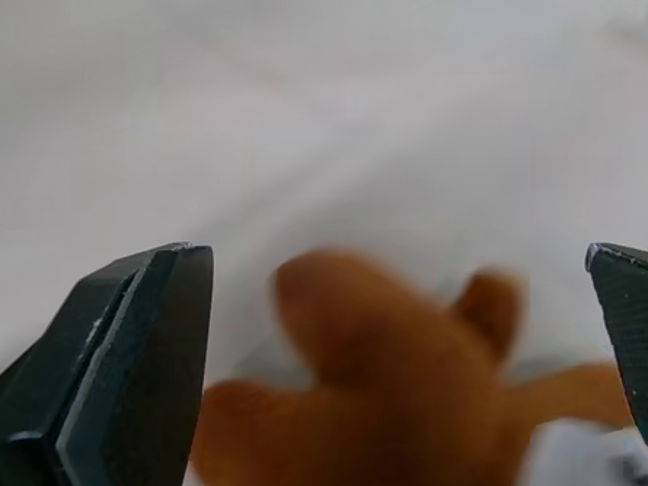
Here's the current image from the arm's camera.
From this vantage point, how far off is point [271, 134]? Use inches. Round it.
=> roughly 8 inches
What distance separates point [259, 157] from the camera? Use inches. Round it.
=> roughly 7 inches
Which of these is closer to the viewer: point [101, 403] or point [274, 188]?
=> point [101, 403]
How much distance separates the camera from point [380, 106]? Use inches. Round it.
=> roughly 8 inches
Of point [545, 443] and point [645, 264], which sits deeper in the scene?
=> point [545, 443]
